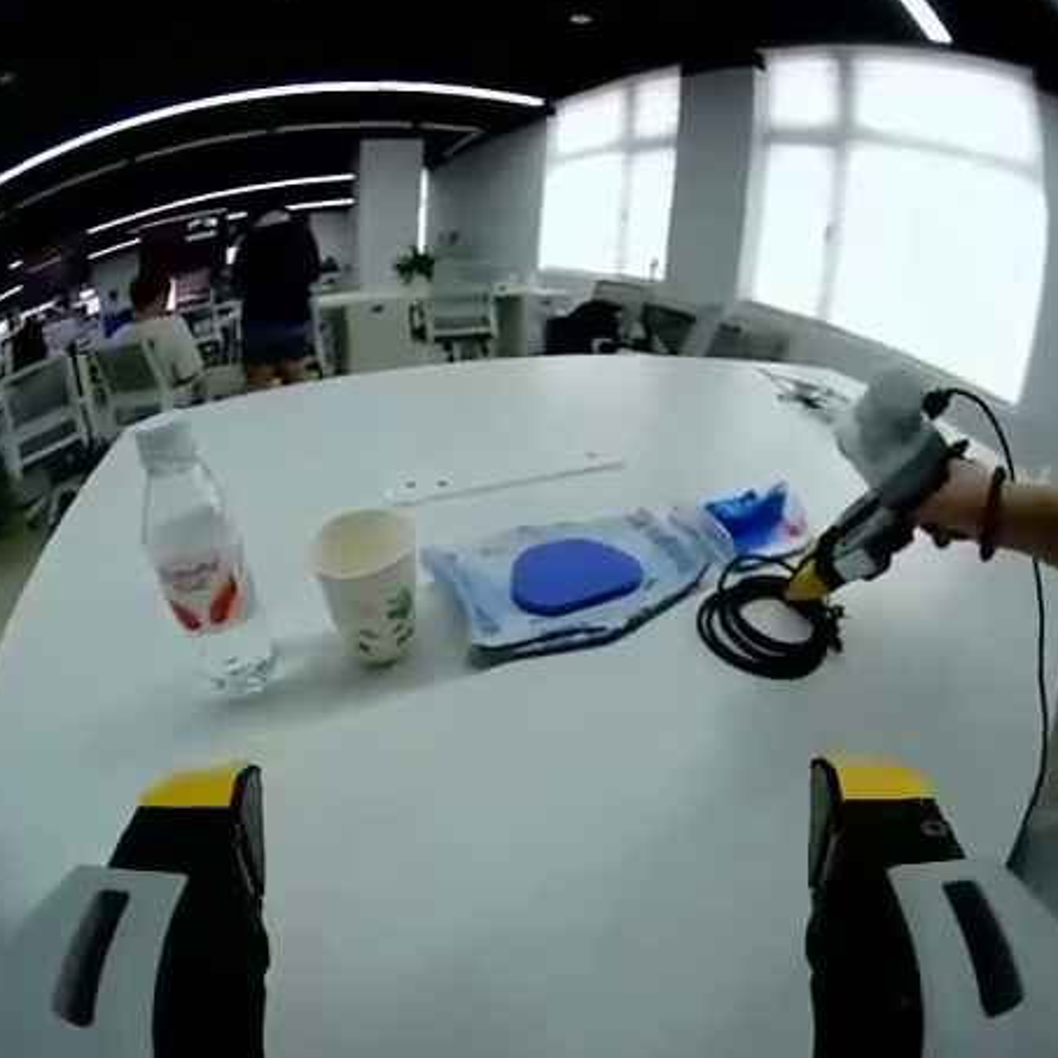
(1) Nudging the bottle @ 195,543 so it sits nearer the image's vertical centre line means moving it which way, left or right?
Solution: Right.
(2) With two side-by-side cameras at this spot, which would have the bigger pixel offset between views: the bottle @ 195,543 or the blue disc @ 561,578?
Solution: The bottle.
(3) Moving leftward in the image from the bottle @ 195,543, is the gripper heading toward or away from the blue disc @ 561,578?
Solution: Away from.
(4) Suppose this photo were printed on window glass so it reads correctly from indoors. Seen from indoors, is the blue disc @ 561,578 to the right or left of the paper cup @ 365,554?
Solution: Right.
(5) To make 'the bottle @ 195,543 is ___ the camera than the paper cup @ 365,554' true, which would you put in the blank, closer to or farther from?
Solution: Closer to.
